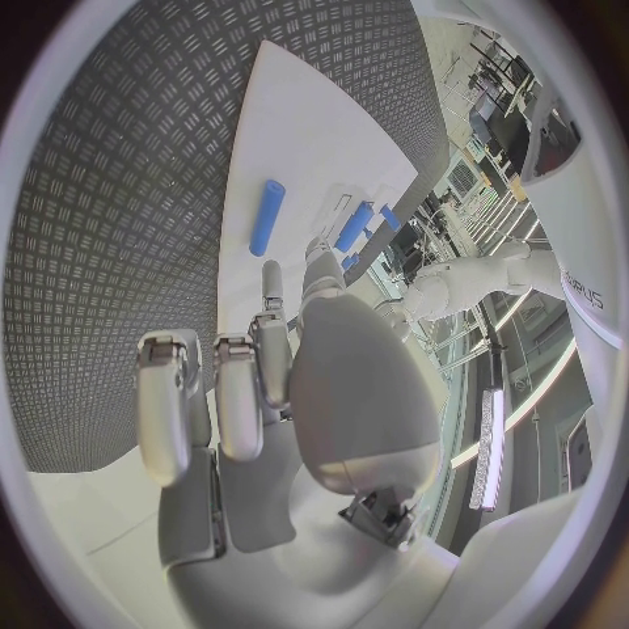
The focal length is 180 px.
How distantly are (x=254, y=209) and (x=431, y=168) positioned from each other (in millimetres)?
459

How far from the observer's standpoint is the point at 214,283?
5.86 inches

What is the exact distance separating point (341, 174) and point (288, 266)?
109 millimetres

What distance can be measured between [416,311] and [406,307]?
2.3cm

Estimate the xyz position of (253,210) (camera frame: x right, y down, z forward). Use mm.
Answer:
(-41, -61, 118)

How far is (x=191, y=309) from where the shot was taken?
14.8cm

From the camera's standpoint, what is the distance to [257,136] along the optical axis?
3.07 inches

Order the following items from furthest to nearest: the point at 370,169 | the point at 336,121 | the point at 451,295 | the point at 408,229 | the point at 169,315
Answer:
the point at 408,229, the point at 451,295, the point at 370,169, the point at 169,315, the point at 336,121

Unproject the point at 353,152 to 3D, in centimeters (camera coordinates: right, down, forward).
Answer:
(4.1, -12.0, 13.5)

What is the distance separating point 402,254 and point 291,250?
175.6 cm

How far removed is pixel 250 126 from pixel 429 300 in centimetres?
41.3

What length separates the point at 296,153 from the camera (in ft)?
0.340

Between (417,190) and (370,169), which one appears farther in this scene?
(417,190)

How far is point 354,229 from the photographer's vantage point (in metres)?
0.208

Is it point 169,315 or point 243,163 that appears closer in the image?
point 243,163

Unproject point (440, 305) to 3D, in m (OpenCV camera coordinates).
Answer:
(0.300, -0.015, 0.336)

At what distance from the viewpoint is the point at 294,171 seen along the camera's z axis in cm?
11.4

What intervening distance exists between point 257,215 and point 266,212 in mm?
20

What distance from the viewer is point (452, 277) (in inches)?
13.17

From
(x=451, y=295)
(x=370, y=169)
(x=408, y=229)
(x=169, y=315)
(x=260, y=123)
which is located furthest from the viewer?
(x=408, y=229)

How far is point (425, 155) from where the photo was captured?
24.1 centimetres

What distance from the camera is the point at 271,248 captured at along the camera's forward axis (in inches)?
6.66

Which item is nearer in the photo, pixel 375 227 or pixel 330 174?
pixel 330 174
